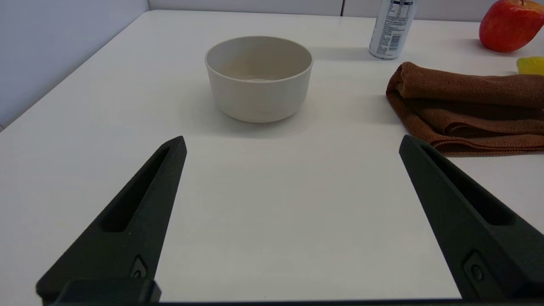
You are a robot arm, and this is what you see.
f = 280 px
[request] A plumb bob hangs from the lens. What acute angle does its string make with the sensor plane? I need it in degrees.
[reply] 43
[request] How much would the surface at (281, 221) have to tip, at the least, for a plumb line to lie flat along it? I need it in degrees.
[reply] 90
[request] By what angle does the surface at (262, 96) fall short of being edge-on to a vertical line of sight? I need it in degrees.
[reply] 10
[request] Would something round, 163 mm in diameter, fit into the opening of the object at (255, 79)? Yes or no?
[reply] no
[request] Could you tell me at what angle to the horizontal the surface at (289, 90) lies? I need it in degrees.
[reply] 81
